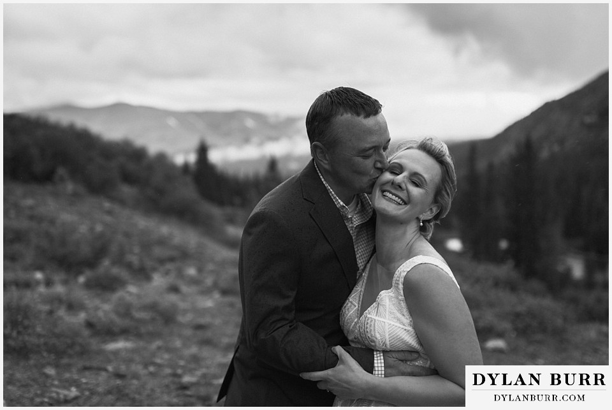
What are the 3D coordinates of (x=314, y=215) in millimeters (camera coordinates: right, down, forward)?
(33, 39, 2027)

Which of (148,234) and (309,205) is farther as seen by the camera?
(148,234)

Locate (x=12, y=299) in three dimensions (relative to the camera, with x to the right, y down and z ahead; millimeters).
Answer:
(-3058, 983, 5578)

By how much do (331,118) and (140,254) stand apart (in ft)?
25.9

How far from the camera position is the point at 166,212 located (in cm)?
1373

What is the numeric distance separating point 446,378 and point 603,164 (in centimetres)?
1550

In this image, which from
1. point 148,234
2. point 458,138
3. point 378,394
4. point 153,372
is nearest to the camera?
point 378,394

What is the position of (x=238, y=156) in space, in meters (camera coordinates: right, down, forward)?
(-1.87, -1.33, 14.73)

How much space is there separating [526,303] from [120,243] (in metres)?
6.75

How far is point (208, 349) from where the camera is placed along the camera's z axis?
5.91m

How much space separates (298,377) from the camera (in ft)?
7.11

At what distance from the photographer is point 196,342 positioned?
610 centimetres

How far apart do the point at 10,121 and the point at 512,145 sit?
37.7 ft

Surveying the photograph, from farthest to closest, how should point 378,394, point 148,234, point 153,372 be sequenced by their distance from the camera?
point 148,234
point 153,372
point 378,394

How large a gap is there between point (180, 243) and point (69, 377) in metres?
5.88

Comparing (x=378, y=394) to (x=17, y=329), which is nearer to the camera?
(x=378, y=394)

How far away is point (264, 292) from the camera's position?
75.2 inches

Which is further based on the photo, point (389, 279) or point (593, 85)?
point (593, 85)

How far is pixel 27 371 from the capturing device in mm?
4727

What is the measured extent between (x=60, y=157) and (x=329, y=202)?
12.5m

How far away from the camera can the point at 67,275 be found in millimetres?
7746

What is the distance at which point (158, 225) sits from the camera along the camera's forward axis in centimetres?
1205

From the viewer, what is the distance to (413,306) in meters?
1.93
